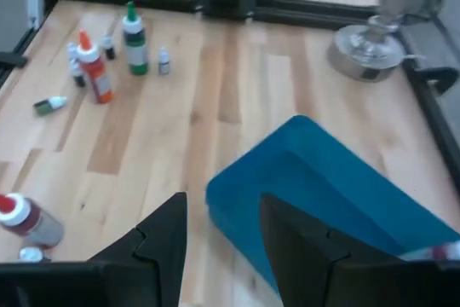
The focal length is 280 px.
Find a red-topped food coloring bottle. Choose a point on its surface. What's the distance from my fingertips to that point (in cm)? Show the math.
Where the fingertips would meet: pixel (223, 202), depth ≈ 10.9 cm
Red-topped food coloring bottle: pixel (22, 217), depth ≈ 26.0 cm
Forward = object depth − fingertip depth = 26.0 − 10.9 = 15.1 cm
Right of the fingertips ≈ -17.5 cm
Down from the fingertips ≈ 4.1 cm
Total distance = √(forward² + right² + down²) = √(15.1² + (-17.5)² + 4.1²) = 23.5 cm
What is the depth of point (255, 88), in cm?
48.9
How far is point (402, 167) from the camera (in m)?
0.42
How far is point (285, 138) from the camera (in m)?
0.40
